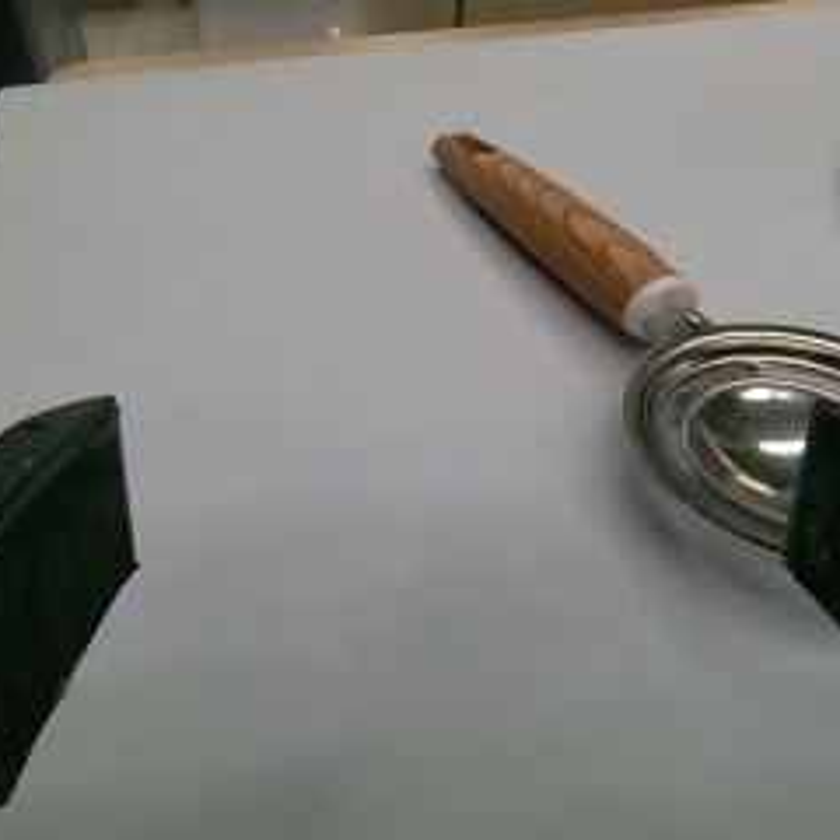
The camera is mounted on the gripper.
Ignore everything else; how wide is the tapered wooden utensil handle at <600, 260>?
1.9 cm
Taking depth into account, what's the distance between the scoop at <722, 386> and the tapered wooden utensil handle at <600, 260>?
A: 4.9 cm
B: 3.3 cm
A
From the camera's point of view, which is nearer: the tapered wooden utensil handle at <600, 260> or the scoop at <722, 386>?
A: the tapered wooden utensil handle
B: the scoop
B
